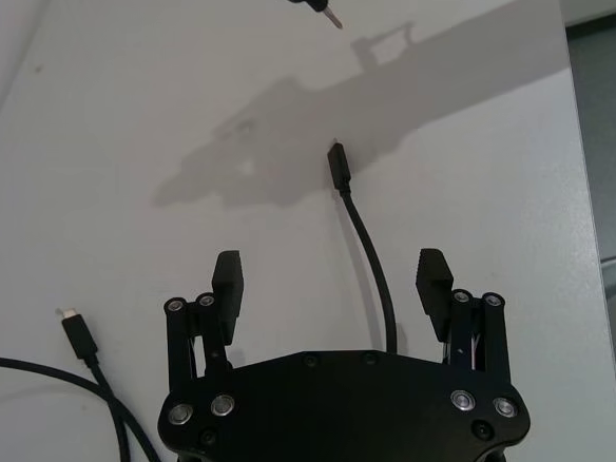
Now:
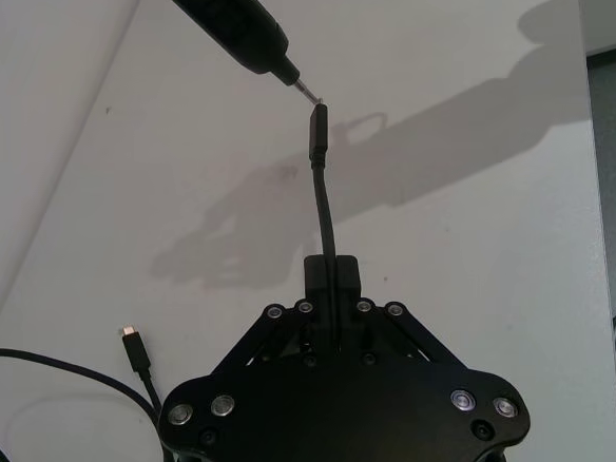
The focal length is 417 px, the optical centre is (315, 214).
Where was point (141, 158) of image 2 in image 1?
[82, 123]
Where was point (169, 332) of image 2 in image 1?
[118, 313]
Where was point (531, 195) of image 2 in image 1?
[513, 152]
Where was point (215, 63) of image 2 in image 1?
[165, 20]
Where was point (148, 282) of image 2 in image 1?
[92, 258]
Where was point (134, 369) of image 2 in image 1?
[78, 356]
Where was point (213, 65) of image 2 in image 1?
[163, 23]
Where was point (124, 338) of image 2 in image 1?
[65, 321]
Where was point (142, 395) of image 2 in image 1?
[88, 385]
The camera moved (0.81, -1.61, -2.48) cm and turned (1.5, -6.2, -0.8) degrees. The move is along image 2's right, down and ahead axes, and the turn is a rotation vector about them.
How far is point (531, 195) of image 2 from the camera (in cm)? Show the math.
Same point in image 1: (513, 152)
Lens distortion: small
Corrected for the turn = (513, 152) rotated by (-1.5, 6.2, 0.8) degrees = (572, 163)
Disparity in x = 572 − 531 = 41 px
Pixels from centre = 572 − 315 = 257 px
Depth = (focal length × move right − pixels from centre × move ahead) / disparity = (417 × 0.81 − 257 × (-2.48)) / 41 = (337.77 − (-637.36)) / 41 = 975.13 / 41 = 23.8 cm
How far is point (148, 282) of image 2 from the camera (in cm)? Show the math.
Same point in image 1: (92, 258)
Lens distortion: small
Corrected for the turn = (92, 258) rotated by (-1.5, 6.2, 0.8) degrees = (146, 264)
Disparity in y = 264 − 282 = -18 px
Pixels from centre = 264 − 214 = 50 px
Depth = (focal length × move down − pixels from centre × move ahead) / disparity = (417 × (-1.61) − 50 × (-2.48)) / (-18) = (-671.37 − (-124)) / (-18) = -547.37 / (-18) = 30.4 cm
